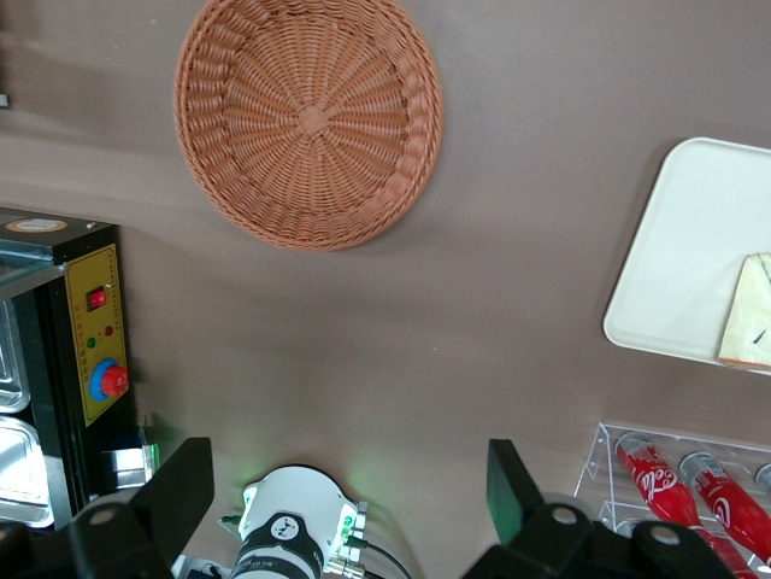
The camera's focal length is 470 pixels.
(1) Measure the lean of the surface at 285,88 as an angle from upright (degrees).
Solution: 86 deg
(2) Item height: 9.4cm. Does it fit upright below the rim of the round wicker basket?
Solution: no
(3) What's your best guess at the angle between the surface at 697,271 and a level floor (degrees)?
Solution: 0 deg
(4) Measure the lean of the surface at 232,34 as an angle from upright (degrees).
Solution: 31 deg
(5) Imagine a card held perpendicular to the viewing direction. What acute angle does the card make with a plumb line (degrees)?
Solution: 69 deg
